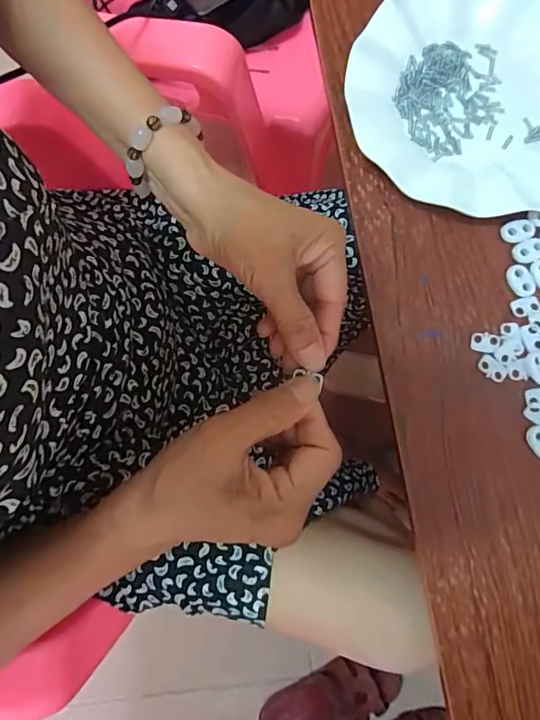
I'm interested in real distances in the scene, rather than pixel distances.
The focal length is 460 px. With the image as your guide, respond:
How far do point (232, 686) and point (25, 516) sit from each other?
26.94 inches

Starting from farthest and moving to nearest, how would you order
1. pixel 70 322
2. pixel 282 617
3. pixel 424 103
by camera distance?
1. pixel 282 617
2. pixel 424 103
3. pixel 70 322

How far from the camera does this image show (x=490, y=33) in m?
0.313

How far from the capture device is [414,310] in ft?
1.078

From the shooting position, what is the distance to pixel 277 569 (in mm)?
418

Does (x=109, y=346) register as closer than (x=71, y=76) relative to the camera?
No

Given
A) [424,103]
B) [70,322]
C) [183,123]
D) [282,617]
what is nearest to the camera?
[183,123]

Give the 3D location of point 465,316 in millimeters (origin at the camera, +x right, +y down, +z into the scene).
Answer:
(137, -34, 324)

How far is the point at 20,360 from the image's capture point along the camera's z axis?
21.3 cm

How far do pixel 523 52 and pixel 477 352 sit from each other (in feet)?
0.751

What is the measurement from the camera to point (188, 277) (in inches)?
17.10

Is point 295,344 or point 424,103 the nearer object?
point 295,344

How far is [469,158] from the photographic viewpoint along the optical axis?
31.7cm

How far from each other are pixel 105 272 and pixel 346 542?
0.305 m

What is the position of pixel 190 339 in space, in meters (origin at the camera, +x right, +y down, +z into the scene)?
(-0.079, -0.026, 0.462)

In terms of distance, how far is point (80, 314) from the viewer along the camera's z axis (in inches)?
11.48

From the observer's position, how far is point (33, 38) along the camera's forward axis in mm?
258

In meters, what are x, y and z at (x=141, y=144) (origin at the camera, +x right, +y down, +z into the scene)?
(-0.075, -0.126, 0.247)

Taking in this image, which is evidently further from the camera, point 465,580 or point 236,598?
point 236,598

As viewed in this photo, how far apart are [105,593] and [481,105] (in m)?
0.499

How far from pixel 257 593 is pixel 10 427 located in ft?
0.905

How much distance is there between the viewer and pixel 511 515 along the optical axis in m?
0.318

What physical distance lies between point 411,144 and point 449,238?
2.97 inches
